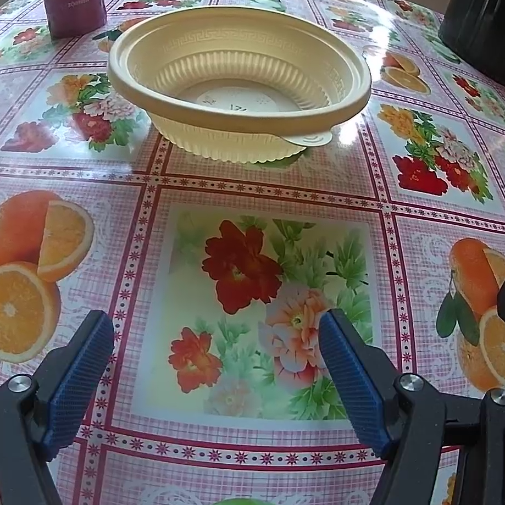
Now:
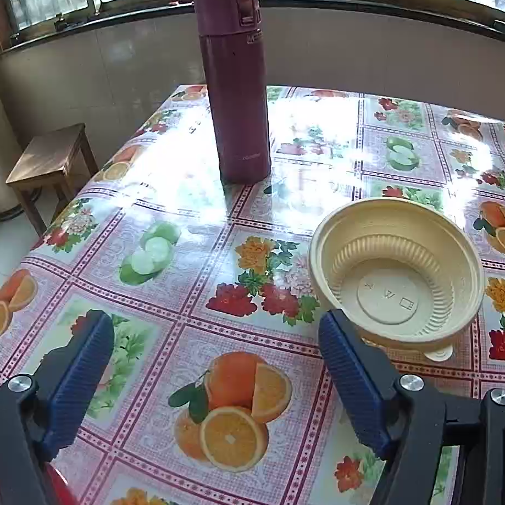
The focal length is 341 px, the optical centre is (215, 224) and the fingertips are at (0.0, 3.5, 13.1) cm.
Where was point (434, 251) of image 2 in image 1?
[298, 64]
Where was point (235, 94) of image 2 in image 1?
out of view
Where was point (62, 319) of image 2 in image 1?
out of view
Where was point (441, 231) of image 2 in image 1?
[304, 36]
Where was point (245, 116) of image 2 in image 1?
out of view
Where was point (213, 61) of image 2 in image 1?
out of view
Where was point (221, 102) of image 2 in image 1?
out of view
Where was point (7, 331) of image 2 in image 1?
out of view
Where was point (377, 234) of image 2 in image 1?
[220, 50]
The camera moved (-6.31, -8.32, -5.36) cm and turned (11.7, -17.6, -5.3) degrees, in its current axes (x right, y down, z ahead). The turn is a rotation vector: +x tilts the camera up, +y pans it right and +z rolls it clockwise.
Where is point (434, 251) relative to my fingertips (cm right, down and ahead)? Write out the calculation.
Match in image 1: (298, 64)
Lens distortion: too large to triangulate
Estimated depth ≈ 25.2 cm
Right of the camera ≈ 19.2 cm
Down from the camera ≈ 2.4 cm
Offset = (right, down, depth) − fingertips = (19.2, 2.4, 25.2) − (0.0, 3.5, 13.1) = (19.2, -1.1, 12.1) cm
Between the fingers? no
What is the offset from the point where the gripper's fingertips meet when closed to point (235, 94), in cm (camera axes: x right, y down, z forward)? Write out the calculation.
Match in image 1: out of view, so can't triangulate
Estimated depth ≈ 32.2 cm
Right of the camera ≈ 2.0 cm
Down from the camera ≈ -13.0 cm
Offset = (right, down, depth) − fingertips = (2.0, -13.0, 32.2) − (0.0, 3.5, 13.1) = (2.0, -16.5, 19.1) cm
Between the fingers? no
